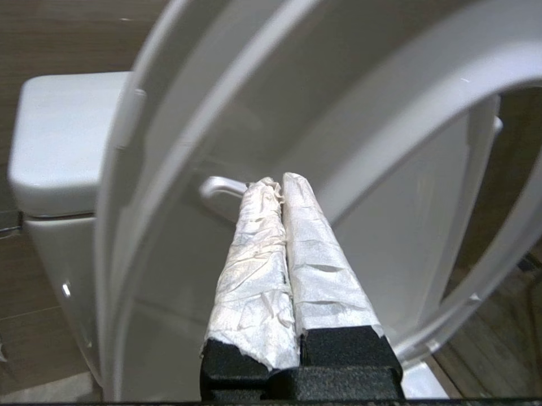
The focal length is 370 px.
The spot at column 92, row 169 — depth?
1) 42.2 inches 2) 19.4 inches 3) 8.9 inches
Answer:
3)
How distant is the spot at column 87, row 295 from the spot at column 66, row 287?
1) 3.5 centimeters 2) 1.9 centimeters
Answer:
2)
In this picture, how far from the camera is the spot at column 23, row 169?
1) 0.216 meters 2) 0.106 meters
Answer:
1)
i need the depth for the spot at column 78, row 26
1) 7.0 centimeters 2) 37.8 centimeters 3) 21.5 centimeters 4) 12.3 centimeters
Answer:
2)
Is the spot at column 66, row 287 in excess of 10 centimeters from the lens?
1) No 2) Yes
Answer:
2)
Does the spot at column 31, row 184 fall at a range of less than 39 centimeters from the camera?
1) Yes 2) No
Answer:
1)
